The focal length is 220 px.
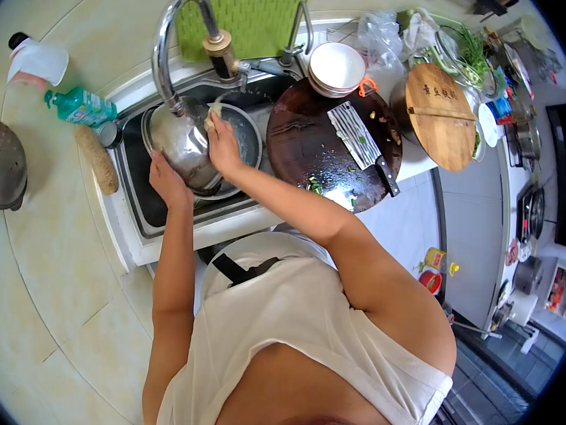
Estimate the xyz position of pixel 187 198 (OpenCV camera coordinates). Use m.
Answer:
(-0.178, -0.024, 0.379)

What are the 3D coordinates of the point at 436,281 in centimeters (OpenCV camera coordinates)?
(131.7, 59.8, 143.9)

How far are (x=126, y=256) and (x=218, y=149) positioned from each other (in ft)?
1.555

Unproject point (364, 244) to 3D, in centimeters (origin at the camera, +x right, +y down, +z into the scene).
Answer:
(12.2, 4.9, 30.8)

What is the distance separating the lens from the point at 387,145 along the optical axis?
541mm

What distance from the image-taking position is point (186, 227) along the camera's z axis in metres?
0.388

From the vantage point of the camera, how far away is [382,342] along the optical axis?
0.551ft

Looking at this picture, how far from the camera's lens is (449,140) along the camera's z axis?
0.430m

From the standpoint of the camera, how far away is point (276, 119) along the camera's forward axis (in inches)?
20.10

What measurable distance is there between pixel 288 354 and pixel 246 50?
25.40 inches

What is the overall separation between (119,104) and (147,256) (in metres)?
0.498

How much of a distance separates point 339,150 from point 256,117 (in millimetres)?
340

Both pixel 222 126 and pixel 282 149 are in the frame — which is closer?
pixel 222 126

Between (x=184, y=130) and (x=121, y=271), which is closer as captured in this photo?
(x=184, y=130)

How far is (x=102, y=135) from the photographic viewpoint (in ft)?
1.459

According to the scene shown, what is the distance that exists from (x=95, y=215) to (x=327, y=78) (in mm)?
697

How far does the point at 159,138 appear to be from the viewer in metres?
0.385

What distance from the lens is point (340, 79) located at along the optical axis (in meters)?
0.404

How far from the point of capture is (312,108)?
0.511 meters

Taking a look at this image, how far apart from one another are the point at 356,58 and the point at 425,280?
69.87 inches
